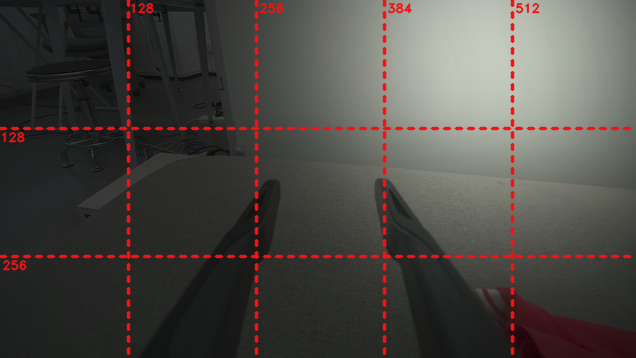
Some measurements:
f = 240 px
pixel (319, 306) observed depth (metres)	0.217
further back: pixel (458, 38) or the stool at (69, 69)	stool at (69, 69)
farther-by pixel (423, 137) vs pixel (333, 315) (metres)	0.428
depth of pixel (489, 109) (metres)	0.568
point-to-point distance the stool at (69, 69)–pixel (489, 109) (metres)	1.519
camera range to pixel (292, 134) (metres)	0.717
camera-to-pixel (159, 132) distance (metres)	1.547
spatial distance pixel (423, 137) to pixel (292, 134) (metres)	0.364
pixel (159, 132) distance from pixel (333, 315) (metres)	1.739
